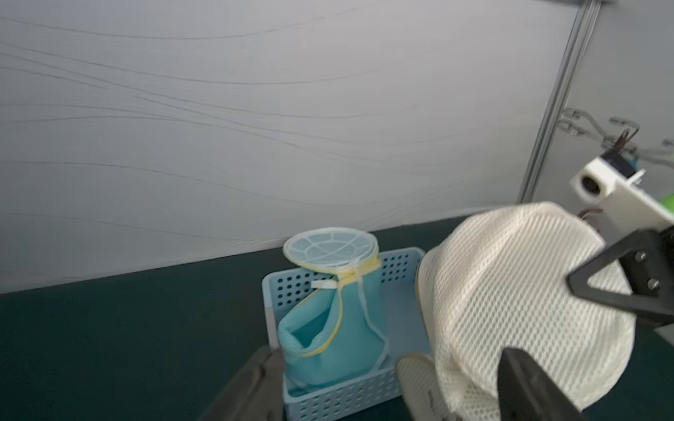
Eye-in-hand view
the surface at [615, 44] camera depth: 67.0cm.
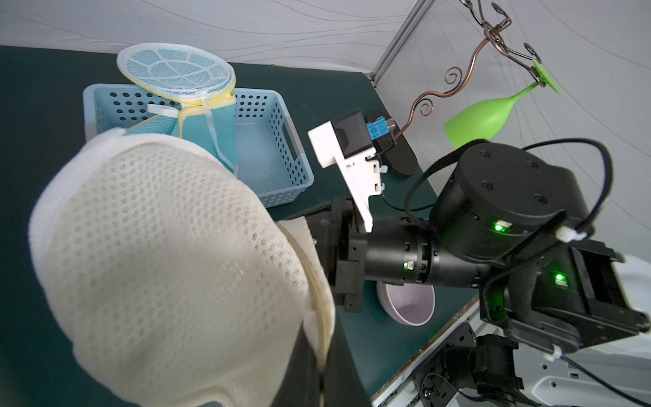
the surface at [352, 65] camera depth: 75.9cm.
